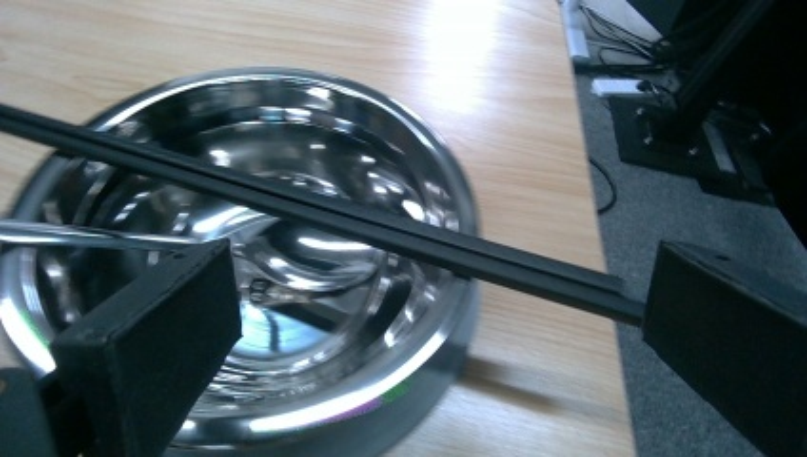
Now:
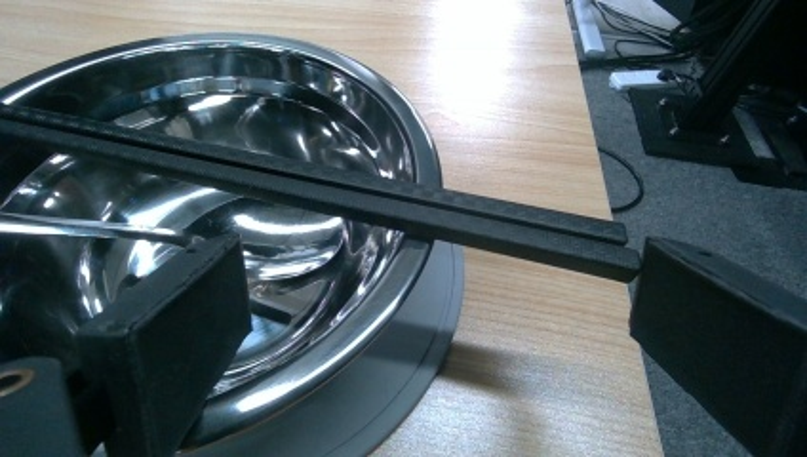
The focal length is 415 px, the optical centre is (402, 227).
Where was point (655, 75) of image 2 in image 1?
[634, 84]
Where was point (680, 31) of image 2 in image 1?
[661, 44]
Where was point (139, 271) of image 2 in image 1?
hidden
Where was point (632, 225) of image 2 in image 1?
[605, 230]
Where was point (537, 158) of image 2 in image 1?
[539, 187]
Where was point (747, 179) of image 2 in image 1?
[710, 191]
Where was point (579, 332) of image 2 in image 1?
[572, 343]
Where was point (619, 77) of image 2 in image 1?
[601, 84]
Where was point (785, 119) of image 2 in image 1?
[748, 135]
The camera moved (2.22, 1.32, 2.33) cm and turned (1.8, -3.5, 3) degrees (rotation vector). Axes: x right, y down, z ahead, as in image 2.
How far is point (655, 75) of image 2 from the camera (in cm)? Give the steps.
Same point in image 1: (634, 84)
Lens distortion: small
With the camera's turn undone = (634, 84) rotated by (-1.8, 3.5, -3) degrees = (658, 81)
Parallax in y = 81 - 75 = 6 px, too small to triangulate
Depth by eye: about 139.5 cm
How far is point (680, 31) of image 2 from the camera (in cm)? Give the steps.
Same point in image 1: (661, 44)
Lens distortion: small
With the camera's turn undone = (661, 44) rotated by (-1.8, 3.5, -3) degrees = (684, 38)
Parallax in y = 38 - 31 = 7 px, too small to triangulate
Depth by eye: about 144.3 cm
